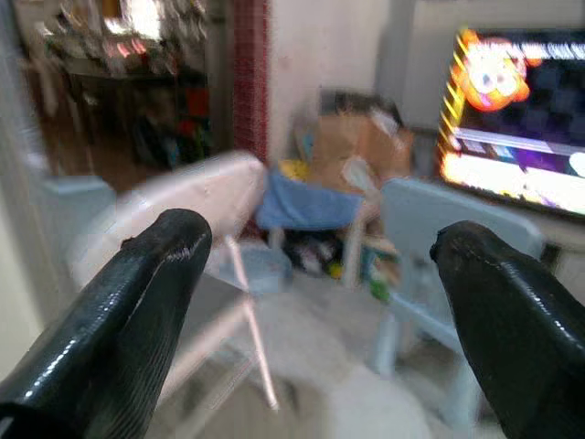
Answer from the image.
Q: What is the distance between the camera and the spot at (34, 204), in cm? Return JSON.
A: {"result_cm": 36.6}
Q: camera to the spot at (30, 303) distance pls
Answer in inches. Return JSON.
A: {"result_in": 16.5}
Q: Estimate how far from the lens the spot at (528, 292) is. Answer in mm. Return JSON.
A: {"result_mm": 68}
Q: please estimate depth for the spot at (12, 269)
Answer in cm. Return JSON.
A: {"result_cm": 39.2}
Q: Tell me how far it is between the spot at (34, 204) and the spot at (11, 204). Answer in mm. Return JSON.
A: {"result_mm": 18}
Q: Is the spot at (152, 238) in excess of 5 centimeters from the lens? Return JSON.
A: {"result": true}
